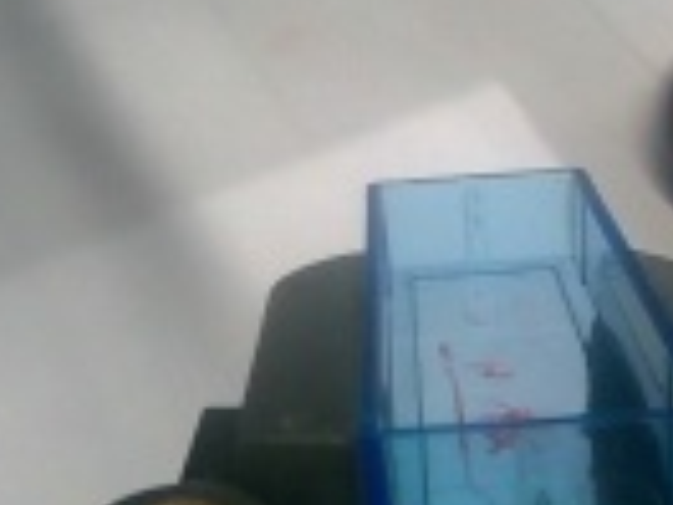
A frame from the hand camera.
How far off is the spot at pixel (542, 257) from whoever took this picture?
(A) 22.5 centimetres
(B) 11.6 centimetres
B
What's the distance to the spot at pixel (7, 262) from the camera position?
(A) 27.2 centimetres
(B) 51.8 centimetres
A
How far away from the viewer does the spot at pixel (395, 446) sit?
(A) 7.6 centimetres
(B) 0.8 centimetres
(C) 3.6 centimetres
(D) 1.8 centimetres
A
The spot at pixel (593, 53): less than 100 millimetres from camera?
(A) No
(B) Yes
A
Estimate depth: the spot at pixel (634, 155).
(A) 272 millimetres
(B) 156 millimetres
A
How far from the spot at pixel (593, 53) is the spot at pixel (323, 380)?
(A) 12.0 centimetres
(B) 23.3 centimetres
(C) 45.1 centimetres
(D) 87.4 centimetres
B
